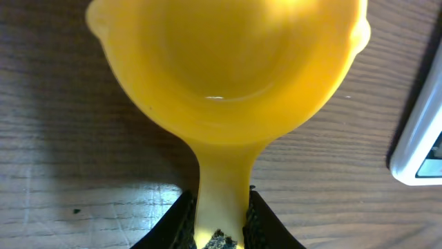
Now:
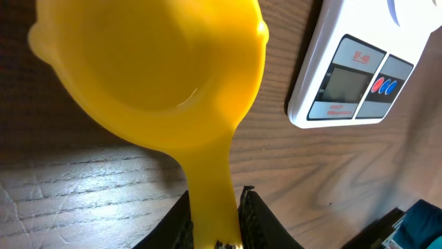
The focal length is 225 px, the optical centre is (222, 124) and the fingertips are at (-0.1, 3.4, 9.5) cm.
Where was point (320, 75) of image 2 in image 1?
[433, 133]
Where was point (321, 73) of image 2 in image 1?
[435, 130]
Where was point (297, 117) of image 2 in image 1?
[402, 173]
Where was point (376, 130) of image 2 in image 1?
out of view
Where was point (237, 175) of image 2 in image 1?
[332, 226]
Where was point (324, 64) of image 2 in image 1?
[439, 121]
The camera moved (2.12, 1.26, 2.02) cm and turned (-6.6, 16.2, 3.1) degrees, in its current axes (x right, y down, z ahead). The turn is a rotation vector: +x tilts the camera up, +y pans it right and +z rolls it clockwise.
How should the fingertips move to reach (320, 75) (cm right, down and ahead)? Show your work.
In image 1: (433, 133)
Lens distortion: small
With the camera's turn undone = (433, 133) rotated by (6.6, -16.2, -3.1) degrees = (337, 100)
Parallax in y = 100 - 75 = 25 px
Pixels from centre = 100 - 124 = -24 px
Depth = (focal length * move down - pixels from centre * move ahead) / parallax = (225 * 1.26 - (-24) * 2.02) / 25 = (283.5 - (-48.48)) / 25 = 331.98 / 25 = 13.3 cm
Right of the camera = (x - centre x) * depth / focal length = (320 - 222) * 13.3 / 225 = 5.8 cm
Down from the camera = (y - centre y) * depth / focal length = (75 - 124) * 13.3 / 225 = -2.9 cm
Offset = (right, down, depth) - fingertips = (5.8, -2.9, 13.3) - (-0.1, 3.4, 9.5) = (5.9, -6.3, 3.8) cm
If I closed now, would that point be between the fingertips? no
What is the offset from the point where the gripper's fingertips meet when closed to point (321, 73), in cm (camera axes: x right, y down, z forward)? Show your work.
In image 1: (435, 130)
Lens distortion: small
With the camera's turn undone = (435, 130) rotated by (6.6, -16.2, -3.1) degrees = (338, 97)
Parallax in y = 97 - 73 = 24 px
Pixels from centre = 97 - 124 = -27 px
Depth = (focal length * move down - pixels from centre * move ahead) / parallax = (225 * 1.26 - (-27) * 2.02) / 24 = (283.5 - (-54.54)) / 24 = 338.04 / 24 = 14.1 cm
Right of the camera = (x - centre x) * depth / focal length = (321 - 222) * 14.1 / 225 = 6.2 cm
Down from the camera = (y - centre y) * depth / focal length = (73 - 124) * 14.1 / 225 = -3.2 cm
Offset = (right, down, depth) - fingertips = (6.2, -3.2, 14.1) - (-0.1, 3.4, 9.5) = (6.3, -6.6, 4.6) cm
If I closed now, would that point be between the fingertips? no
